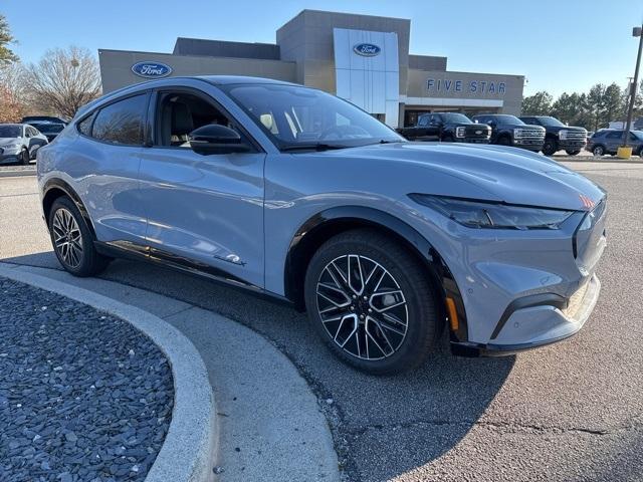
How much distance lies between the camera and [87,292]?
12.5 feet

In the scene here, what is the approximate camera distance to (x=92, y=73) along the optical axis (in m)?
53.6

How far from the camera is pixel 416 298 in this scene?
2436 millimetres

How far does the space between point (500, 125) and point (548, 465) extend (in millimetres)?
20293

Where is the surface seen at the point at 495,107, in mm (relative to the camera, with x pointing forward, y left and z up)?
(44938, -16766, 12804)

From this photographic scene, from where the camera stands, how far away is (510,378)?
2.77 meters

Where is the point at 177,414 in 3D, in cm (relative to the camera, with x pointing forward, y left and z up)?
(219, 67, -81)

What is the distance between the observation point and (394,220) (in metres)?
2.43

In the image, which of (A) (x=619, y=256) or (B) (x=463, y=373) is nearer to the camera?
(B) (x=463, y=373)

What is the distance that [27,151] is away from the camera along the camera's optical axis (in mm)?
16469

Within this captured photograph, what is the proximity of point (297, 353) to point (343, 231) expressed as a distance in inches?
36.2

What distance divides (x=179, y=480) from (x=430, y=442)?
117cm

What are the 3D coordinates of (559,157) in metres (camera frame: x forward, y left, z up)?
(22.23, -11.31, 3.99)

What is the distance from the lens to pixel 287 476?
6.68 feet

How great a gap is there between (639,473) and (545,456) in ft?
1.22

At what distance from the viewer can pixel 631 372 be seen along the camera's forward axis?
2814mm

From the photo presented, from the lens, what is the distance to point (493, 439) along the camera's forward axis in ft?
7.45

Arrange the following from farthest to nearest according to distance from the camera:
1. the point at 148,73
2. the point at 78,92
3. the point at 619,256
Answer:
1. the point at 78,92
2. the point at 148,73
3. the point at 619,256

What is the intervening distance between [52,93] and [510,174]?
59639 millimetres

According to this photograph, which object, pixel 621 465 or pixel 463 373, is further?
pixel 463 373

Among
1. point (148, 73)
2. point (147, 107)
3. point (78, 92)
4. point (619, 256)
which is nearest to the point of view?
point (147, 107)

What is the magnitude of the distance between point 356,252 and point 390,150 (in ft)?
2.40

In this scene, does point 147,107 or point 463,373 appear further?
point 147,107
